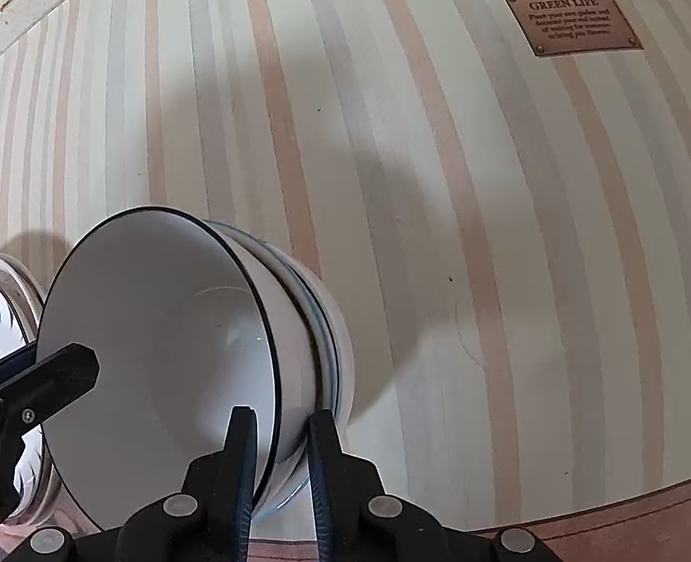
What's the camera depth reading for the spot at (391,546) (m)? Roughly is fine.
0.07 metres
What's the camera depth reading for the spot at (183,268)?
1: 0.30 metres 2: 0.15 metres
2
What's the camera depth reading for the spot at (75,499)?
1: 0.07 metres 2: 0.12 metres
2
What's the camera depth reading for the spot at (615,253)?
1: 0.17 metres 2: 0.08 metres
1
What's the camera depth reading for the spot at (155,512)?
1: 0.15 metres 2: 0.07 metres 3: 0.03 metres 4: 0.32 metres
2
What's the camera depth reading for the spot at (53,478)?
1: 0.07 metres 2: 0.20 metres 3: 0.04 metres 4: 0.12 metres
2
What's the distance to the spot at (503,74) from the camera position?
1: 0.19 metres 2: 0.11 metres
1
